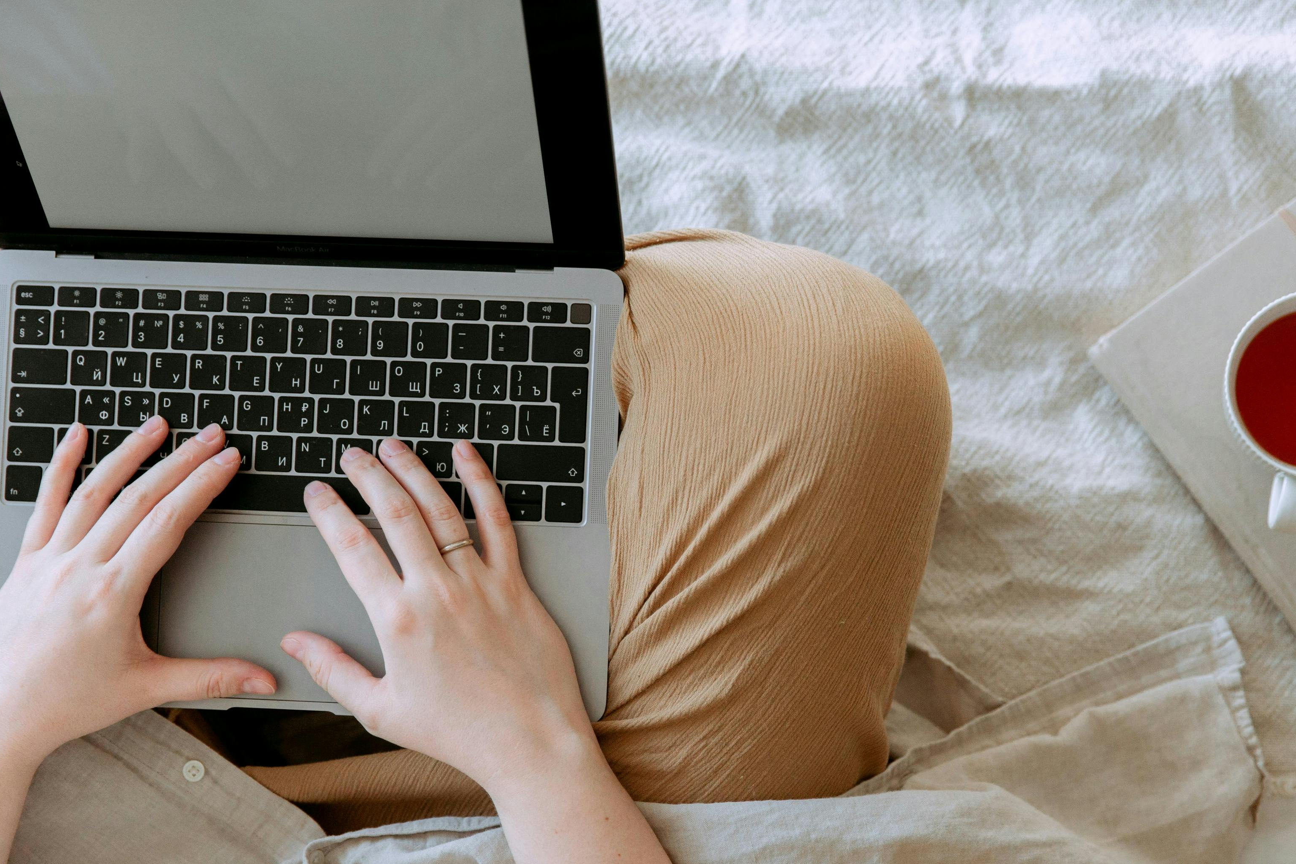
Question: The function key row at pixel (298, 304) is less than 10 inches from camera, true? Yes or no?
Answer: no

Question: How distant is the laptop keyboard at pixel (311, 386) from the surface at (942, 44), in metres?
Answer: 0.440 metres

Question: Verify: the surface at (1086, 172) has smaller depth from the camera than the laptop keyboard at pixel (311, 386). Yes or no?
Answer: no

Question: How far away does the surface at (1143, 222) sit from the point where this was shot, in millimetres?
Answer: 823 millimetres

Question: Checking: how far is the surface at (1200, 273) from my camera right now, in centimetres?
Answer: 79.8 centimetres

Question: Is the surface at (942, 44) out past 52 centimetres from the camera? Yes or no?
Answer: yes

